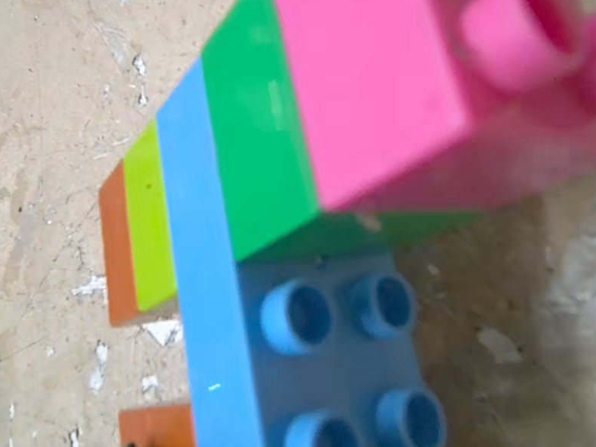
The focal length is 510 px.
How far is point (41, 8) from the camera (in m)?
0.202
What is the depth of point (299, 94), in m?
0.059
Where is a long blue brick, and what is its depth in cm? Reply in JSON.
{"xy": [316, 409], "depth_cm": 7.0}
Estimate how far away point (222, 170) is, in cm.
7.4
